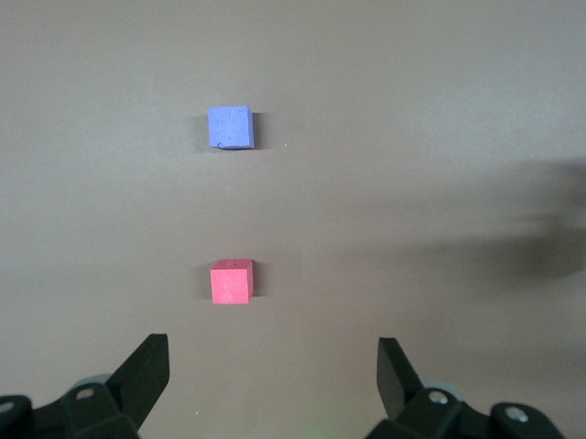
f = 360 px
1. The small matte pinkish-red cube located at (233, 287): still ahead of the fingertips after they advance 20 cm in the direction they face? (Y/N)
Y
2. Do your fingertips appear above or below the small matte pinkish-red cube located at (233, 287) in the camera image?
The fingertips appear below the small matte pinkish-red cube located at (233, 287) in the camera image.
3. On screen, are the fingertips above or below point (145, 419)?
In the picture, the fingertips are above point (145, 419).
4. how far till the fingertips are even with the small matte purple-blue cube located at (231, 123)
Looks like 38.6 cm.
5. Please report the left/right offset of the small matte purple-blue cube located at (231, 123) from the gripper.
For the small matte purple-blue cube located at (231, 123): 8.8 cm to the left.
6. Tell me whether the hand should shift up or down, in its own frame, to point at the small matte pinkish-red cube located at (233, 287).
In the gripper's frame, pointing straight at the small matte pinkish-red cube located at (233, 287) requires the gripper to move down.
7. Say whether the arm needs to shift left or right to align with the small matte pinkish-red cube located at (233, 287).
From what I can see, left.
